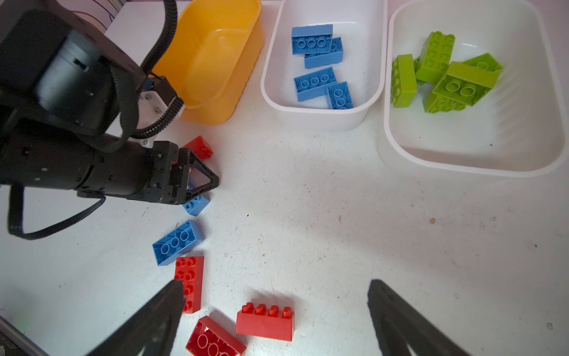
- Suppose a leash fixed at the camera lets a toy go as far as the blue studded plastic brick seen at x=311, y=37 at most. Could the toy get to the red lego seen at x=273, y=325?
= yes
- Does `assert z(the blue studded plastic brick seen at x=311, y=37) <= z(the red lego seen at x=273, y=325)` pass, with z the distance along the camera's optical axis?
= no
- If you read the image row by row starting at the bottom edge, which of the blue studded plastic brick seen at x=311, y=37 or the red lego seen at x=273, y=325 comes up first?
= the red lego
